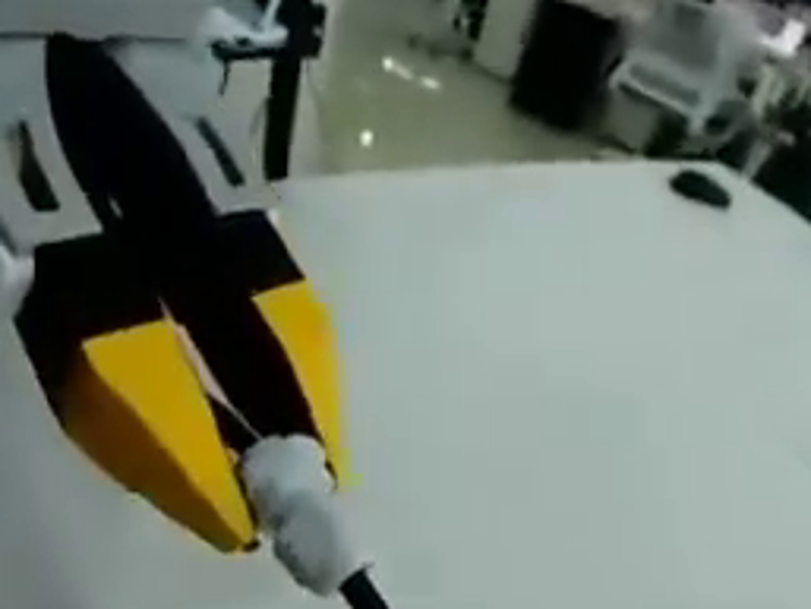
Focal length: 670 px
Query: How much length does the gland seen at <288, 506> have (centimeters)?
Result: 3.4 cm
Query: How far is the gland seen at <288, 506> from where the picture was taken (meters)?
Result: 0.125 m
